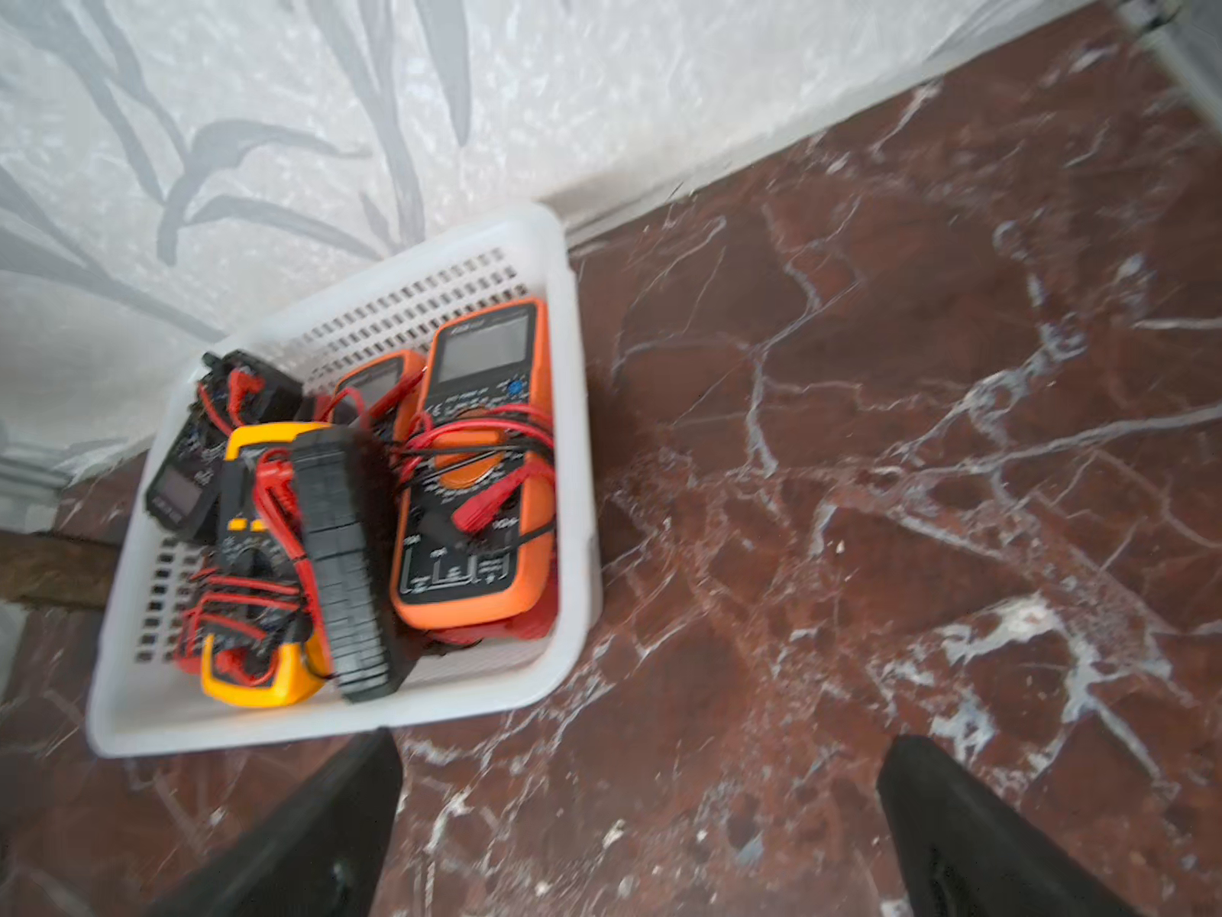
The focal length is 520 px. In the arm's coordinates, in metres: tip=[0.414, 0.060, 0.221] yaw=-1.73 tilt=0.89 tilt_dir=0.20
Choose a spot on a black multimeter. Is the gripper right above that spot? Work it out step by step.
Black multimeter: pixel (341, 571)
Spot straight below the gripper: (795, 695)
Error right in the picture ≈ -0.173 m
Error up in the picture ≈ 0.049 m
Picture right, in the arm's axes = (cos(yaw), sin(yaw)) = (cos(-1.73), sin(-1.73)) = (-0.159, -0.987)
Picture up, in the arm's axes = (-sin(yaw), cos(yaw)) = (0.987, -0.159)
Move = error right × picture right + error up × picture up = -0.173 × (-0.159, -0.987) + 0.049 × (0.987, -0.159) = (0.076, 0.163) m
Target = tip + move = (0.414, 0.060) + (0.076, 0.163) = (0.490, 0.223) m
Length of the move = √(0.076² + 0.163²) = 0.180 m
Lined up (within 0.02 m)? 0.180 ≥ 0.02, so no
